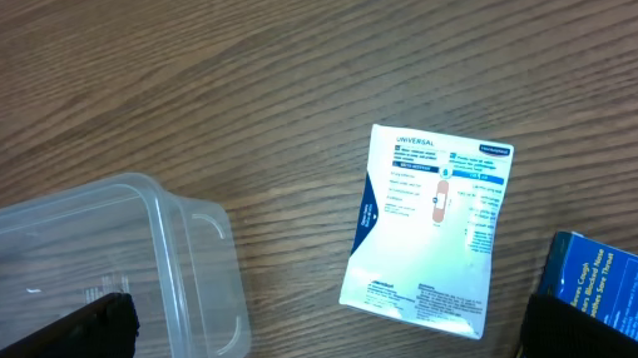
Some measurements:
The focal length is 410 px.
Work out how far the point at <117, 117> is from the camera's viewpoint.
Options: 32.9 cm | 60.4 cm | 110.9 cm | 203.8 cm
32.9 cm
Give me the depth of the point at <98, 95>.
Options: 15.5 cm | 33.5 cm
33.5 cm
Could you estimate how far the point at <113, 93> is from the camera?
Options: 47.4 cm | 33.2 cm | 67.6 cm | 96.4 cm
33.2 cm
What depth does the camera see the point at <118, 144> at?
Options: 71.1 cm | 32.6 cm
32.6 cm
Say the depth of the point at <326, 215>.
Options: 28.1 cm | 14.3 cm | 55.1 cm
28.1 cm
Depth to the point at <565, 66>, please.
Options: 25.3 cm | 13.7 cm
25.3 cm
